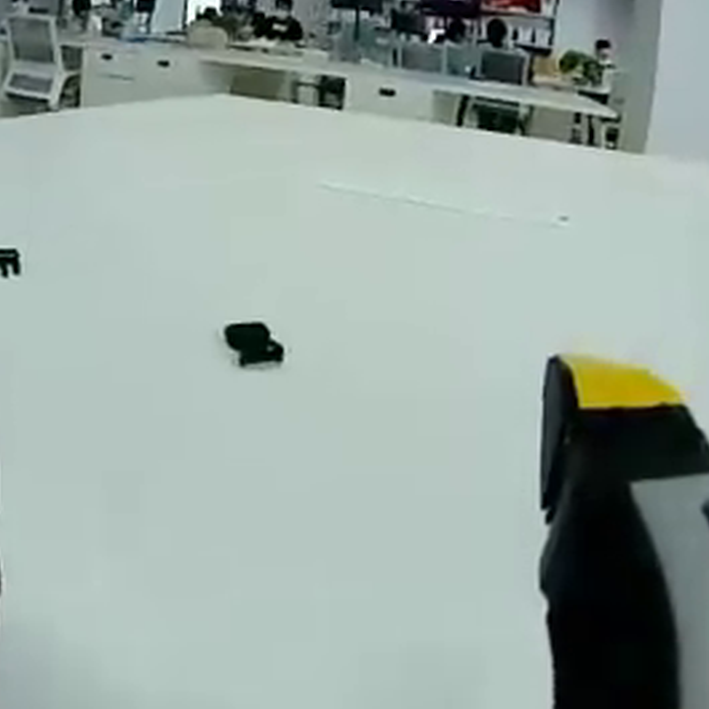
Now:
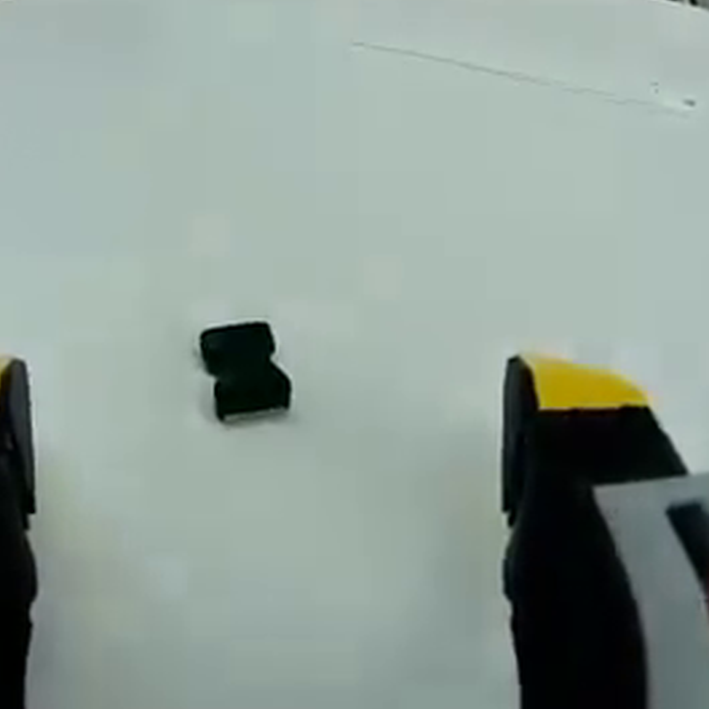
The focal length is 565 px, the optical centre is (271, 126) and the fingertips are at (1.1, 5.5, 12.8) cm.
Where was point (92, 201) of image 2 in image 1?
[131, 270]
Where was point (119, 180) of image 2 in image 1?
[147, 260]
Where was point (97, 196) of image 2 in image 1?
[134, 267]
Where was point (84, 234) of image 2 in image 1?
[131, 287]
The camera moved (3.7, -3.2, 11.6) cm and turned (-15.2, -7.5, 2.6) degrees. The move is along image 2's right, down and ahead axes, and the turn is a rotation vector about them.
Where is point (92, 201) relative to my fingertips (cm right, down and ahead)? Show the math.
In image 1: (131, 270)
Lens distortion: small
Without the rotation = (131, 270) rotated by (15.2, 7.5, -2.6) degrees = (214, 120)
Parallax in x = 214 - 92 = 122 px
Pixels from centre = 214 - 271 = -57 px
Depth = (focal length · move right - pixels from centre · move ahead) / parallax = (565 · 3.7 - (-57) · 11.6) / 122 = (2090.5 - (-661.2)) / 122 = 2751.7 / 122 = 22.6 cm
Right of the camera ≈ -7.5 cm
Down from the camera ≈ 3.1 cm
From the fingertips = (right, down, depth) - fingertips = (-7.5, 3.1, 22.6) - (1.1, 5.5, 12.8) = (-8.6, -2.4, 9.8) cm
Is that point where the fingertips would close? no
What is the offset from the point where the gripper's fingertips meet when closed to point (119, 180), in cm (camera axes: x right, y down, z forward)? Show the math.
In image 1: (147, 260)
Lens distortion: small
Without the rotation = (147, 260) rotated by (15.2, 7.5, -2.6) degrees = (228, 110)
Parallax in x = 228 - 119 = 109 px
Pixels from centre = 228 - 271 = -43 px
Depth = (focal length · move right - pixels from centre · move ahead) / parallax = (565 · 3.7 - (-43) · 11.6) / 109 = (2090.5 - (-498.8)) / 109 = 2589.3 / 109 = 23.8 cm
Right of the camera ≈ -6.6 cm
Down from the camera ≈ 2.4 cm
From the fingertips = (right, down, depth) - fingertips = (-6.6, 2.4, 23.8) - (1.1, 5.5, 12.8) = (-7.7, -3.1, 11.0) cm
Is that point where the fingertips would close? no
